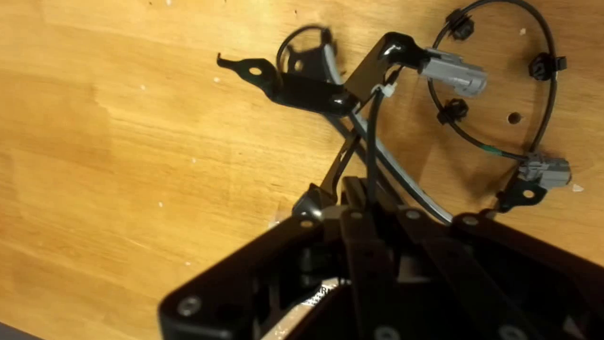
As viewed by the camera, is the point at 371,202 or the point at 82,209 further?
the point at 82,209

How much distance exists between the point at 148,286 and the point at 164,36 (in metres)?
0.308

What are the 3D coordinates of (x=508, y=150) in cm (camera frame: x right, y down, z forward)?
(17.1, -1.6, 28.9)

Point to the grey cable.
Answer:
(418, 193)

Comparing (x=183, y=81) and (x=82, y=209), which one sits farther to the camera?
(x=82, y=209)

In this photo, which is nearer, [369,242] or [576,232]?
[369,242]

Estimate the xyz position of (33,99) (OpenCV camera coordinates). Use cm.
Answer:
(-32.6, -8.5, 42.4)

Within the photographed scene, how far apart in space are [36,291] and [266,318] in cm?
58.3

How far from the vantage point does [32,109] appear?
1.405ft

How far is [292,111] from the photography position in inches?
13.13

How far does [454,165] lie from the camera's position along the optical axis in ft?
0.999

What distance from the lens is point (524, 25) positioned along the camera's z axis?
0.867ft

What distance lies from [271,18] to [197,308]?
0.951 feet

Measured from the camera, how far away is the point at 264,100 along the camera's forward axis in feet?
1.112

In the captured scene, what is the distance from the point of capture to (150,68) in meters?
0.366

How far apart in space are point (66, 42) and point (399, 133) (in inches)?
14.69

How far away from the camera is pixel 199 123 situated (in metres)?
0.367

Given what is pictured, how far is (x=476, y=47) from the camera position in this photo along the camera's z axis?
27.7 centimetres
